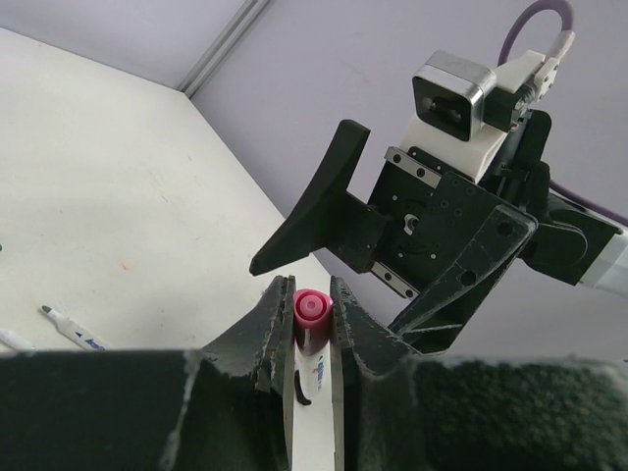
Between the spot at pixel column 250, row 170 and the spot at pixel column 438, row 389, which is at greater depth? The spot at pixel column 250, row 170.
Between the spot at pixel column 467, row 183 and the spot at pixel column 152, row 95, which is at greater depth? The spot at pixel column 152, row 95.
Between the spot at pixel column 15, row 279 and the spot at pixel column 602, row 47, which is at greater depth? The spot at pixel column 602, row 47.
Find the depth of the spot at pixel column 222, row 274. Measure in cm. 48.5 cm.
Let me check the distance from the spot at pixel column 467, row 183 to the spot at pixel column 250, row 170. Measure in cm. 64.7 cm.
